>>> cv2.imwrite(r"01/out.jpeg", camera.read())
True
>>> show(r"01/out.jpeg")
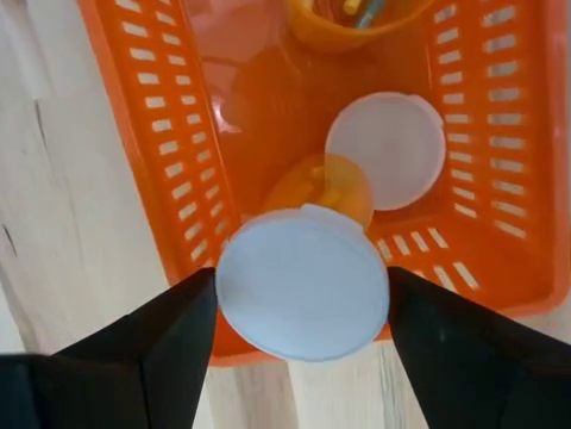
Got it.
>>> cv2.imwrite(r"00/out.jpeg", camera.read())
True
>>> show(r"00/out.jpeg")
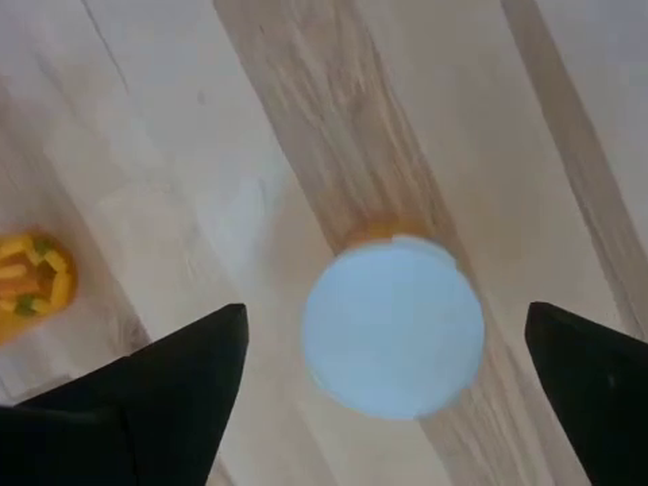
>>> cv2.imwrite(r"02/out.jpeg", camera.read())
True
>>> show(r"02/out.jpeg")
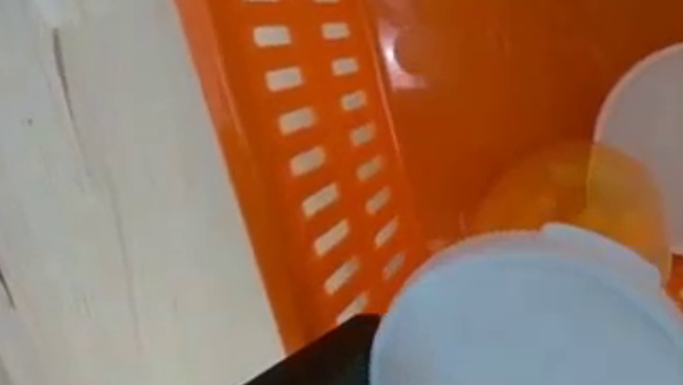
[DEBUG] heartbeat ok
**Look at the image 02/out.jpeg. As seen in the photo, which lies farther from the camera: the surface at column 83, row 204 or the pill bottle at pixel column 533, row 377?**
the surface at column 83, row 204

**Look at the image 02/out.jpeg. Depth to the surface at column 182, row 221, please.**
roughly 0.173 m

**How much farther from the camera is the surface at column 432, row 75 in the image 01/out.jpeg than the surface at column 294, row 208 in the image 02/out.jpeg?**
0.037 m

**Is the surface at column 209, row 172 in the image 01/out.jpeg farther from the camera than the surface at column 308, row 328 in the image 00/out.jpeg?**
yes

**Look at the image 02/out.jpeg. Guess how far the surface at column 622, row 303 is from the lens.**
roughly 0.070 m

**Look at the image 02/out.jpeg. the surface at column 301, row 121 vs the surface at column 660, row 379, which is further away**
the surface at column 301, row 121

